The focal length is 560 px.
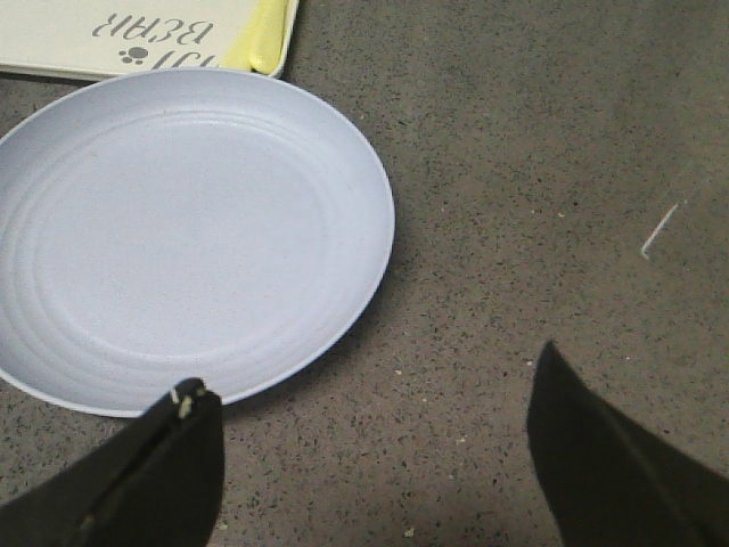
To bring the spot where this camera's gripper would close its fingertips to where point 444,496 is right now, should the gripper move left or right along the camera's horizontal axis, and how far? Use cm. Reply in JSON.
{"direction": "right", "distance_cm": 3.4}

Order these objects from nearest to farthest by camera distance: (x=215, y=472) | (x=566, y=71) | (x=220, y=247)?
(x=215, y=472), (x=220, y=247), (x=566, y=71)

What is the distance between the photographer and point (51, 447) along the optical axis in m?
0.255

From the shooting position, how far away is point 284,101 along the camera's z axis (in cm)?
35.2

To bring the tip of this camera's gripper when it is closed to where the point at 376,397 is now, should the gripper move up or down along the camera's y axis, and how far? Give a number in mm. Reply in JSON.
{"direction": "down", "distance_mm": 35}

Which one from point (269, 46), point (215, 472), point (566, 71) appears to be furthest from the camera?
point (566, 71)

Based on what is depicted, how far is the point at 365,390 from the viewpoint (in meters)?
0.276

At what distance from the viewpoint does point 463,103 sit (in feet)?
1.317

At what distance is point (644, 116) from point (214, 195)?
12.03 inches

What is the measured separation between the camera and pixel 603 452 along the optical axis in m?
0.084

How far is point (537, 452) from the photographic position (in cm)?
11.0

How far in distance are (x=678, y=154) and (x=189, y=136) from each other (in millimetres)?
326

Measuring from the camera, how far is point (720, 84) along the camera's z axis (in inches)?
17.02

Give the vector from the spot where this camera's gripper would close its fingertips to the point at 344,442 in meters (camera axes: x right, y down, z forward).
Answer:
(-0.011, 0.053, 0.144)

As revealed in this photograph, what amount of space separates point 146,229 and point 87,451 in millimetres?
123

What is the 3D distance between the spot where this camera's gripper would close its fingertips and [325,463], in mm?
152

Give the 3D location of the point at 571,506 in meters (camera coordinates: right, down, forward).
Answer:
(0.035, 0.042, 0.095)

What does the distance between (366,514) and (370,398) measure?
5.2 cm

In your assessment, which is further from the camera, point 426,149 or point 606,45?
point 606,45

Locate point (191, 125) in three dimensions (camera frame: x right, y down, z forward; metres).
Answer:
(-0.107, -0.085, 0.358)

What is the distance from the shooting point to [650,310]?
313 mm

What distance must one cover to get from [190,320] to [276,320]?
0.044 m

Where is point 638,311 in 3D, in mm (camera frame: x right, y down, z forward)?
(153, 28, 312)

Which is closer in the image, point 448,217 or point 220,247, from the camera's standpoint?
point 220,247

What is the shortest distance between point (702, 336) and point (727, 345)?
0.013m

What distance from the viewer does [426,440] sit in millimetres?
264

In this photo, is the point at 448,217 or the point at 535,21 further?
the point at 535,21
